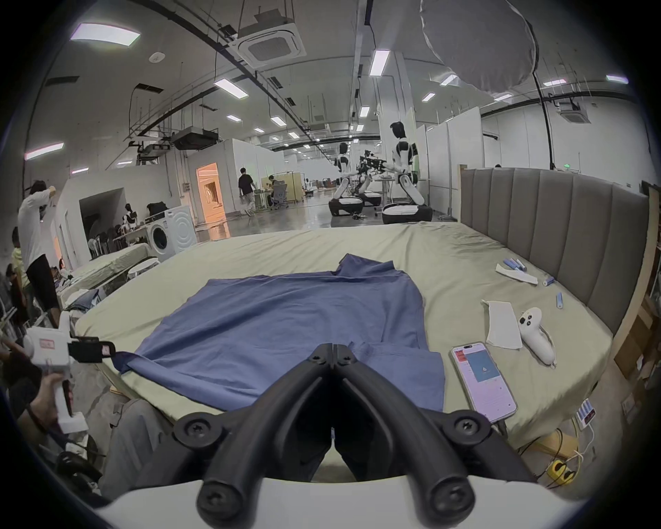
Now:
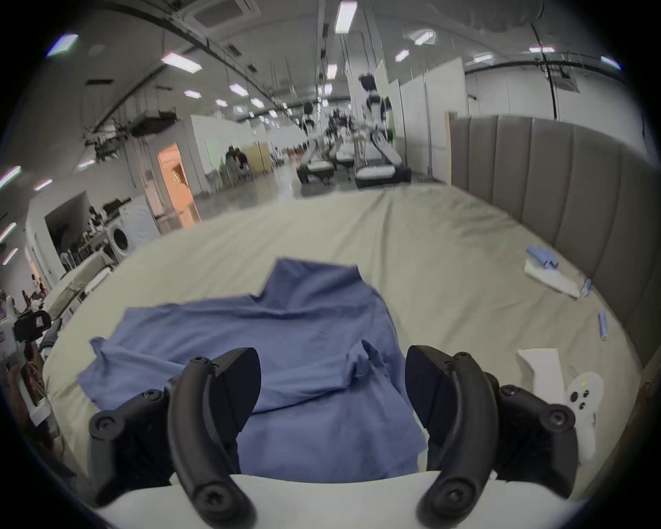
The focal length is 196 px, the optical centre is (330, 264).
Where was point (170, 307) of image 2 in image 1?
[263, 277]
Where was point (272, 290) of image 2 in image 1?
[345, 268]
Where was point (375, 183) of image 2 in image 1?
[400, 219]
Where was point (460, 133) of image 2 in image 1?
[467, 182]
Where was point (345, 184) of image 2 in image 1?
[372, 219]
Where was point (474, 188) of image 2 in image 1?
[476, 224]
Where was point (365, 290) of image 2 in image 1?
[397, 271]
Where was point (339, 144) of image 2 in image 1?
[369, 182]
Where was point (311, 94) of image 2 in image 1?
[343, 131]
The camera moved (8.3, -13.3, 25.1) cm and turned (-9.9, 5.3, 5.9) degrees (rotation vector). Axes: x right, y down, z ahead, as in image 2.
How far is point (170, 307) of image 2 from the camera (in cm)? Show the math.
Match in image 1: (263, 277)
Lens distortion: too large to triangulate
Estimated depth ≈ 33.5 cm
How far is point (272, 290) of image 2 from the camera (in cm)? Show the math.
Match in image 1: (345, 268)
Lens distortion: small
With the camera's turn undone = (345, 268) rotated by (9.9, -5.3, -5.9) degrees = (325, 233)
Parallax in y = 233 - 290 = -57 px
Pixels from centre = 233 - 264 = -31 px
Depth = (focal length × move down - pixels from centre × move ahead) / parallax = (196 × (-13.3) - (-31) × 25.1) / (-57) = (-2606.8 - (-778.1)) / (-57) = -1828.7 / (-57) = 32.1 cm
